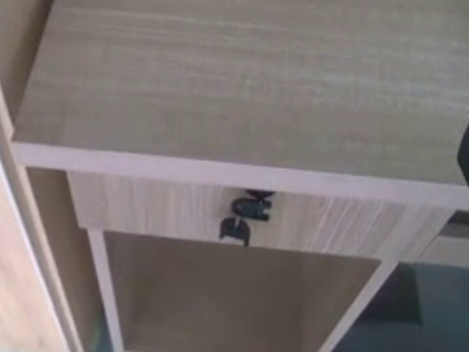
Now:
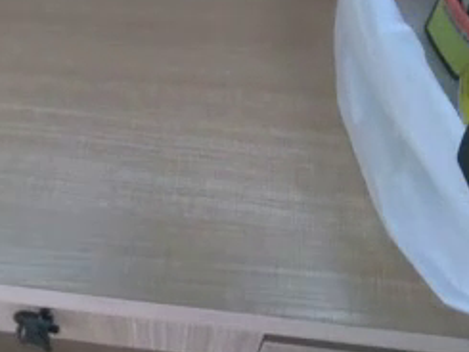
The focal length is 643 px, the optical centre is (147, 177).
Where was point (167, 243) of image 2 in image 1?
[381, 132]
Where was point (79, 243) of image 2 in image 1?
[303, 132]
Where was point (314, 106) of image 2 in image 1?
out of view
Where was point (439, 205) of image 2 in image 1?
out of view
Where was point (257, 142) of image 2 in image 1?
[440, 52]
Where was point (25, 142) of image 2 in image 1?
[235, 52]
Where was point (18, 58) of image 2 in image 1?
out of view
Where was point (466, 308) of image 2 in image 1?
out of view
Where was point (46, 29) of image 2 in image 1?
out of view
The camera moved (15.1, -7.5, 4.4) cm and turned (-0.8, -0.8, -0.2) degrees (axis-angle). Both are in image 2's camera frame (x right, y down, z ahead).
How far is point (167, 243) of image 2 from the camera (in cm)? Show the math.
Same point in image 1: (381, 132)
Lens distortion: small
With the camera's turn undone = (381, 132) rotated by (0.8, 0.8, 0.2) degrees = (392, 124)
Shift in x = 392 − 167 = 225 px
Pixels from centre = 392 − 147 = 245 px
Depth = (focal length × move right − pixels from centre × move ahead) / shift = (643 × 15.1 − 245 × 4.4) / 225 = (9709.3 − 1078) / 225 = 8631.3 / 225 = 38.4 cm
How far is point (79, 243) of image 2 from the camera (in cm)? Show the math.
Same point in image 1: (303, 132)
Lens distortion: small
With the camera's turn undone = (303, 132) rotated by (0.8, 0.8, 0.2) degrees = (313, 123)
Shift in x = 313 − 79 = 234 px
Pixels from centre = 313 − 147 = 166 px
Depth = (focal length × move right − pixels from centre × move ahead) / shift = (643 × 15.1 − 166 × 4.4) / 234 = (9709.3 − 730.4) / 234 = 8978.9 / 234 = 38.4 cm
